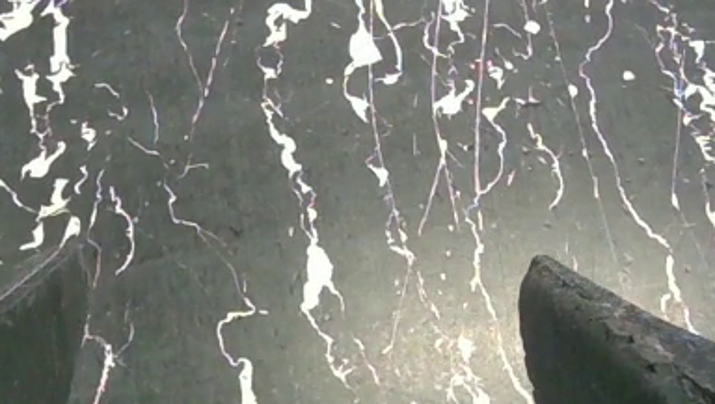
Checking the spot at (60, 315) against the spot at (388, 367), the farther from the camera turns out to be the spot at (388, 367).
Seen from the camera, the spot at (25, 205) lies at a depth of 355mm.
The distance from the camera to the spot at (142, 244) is 350mm.
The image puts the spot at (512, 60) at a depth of 376mm.
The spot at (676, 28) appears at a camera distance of 381mm.
